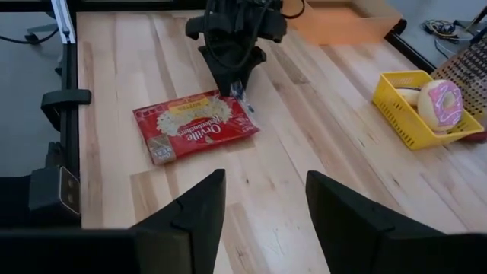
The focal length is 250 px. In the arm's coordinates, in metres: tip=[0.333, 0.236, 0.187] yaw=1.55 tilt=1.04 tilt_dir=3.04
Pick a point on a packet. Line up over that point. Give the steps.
Packet: at (196, 125)
Spot straight below the gripper: (226, 270)
Error right in the image: about -0.055 m
Error up in the image: about 0.186 m
Image right, in the arm's axes = (cos(yaw), sin(yaw)) = (cos(1.55), sin(1.55)) = (0.021, 1.000)
Image up, in the arm's axes = (-sin(yaw), cos(yaw)) = (-1.000, 0.021)
Move = error right * image right + error up * image up = -0.055 * (0.021, 1.000) + 0.186 * (-1.000, 0.021) = (-0.187, -0.051) m
Target = tip + move = (0.333, 0.236) + (-0.187, -0.051) = (0.146, 0.185) m
Length of the move = sqrt((-0.187)^2 + (-0.051)^2) = 0.194 m
Lined up before moving (within 0.02 m)? 0.194 >= 0.02, so no
